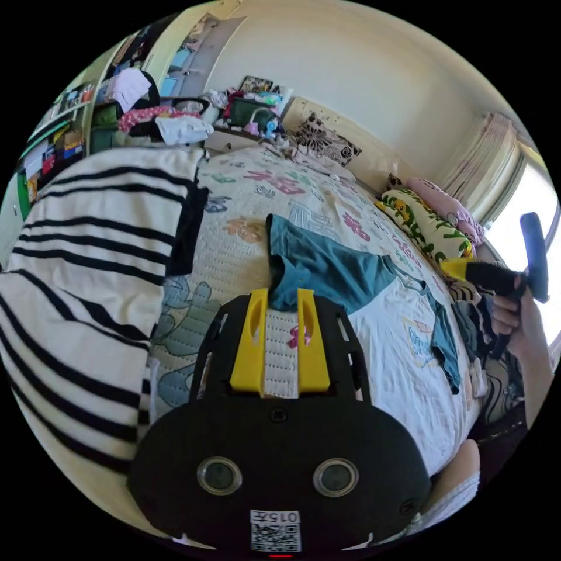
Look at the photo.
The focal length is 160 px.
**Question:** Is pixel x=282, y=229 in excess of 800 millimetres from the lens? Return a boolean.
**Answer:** false

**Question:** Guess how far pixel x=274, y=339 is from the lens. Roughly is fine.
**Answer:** 233 millimetres

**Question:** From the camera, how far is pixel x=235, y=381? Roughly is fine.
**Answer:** 61 millimetres

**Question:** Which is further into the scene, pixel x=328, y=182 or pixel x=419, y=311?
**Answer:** pixel x=328, y=182

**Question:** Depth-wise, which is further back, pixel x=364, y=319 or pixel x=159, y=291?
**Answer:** pixel x=364, y=319

